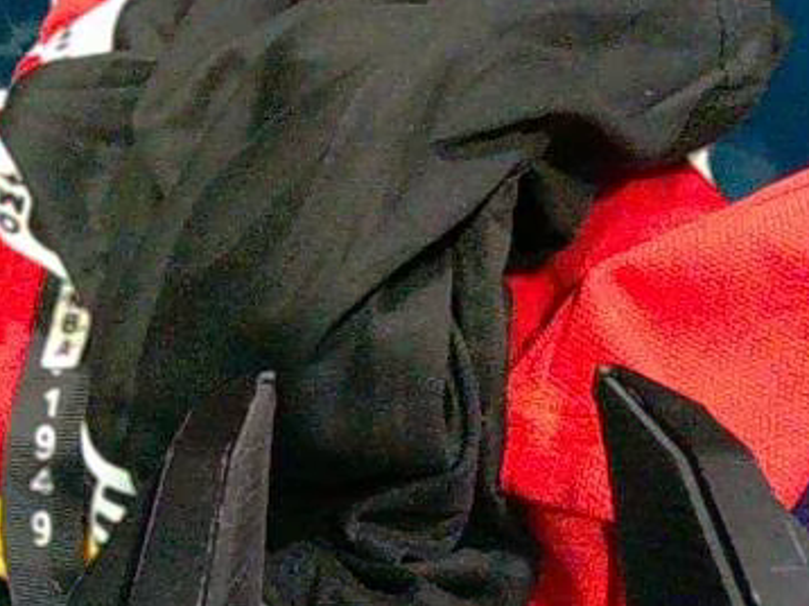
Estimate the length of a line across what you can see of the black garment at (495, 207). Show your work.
Physical size: about 17.3 cm
Edges: (126, 465), (773, 14)
Apparent size = sqrt((773 - 126)^2 + (465 - 14)^2) = 789 px
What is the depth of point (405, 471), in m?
0.15
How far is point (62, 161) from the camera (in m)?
0.21
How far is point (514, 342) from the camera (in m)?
0.19
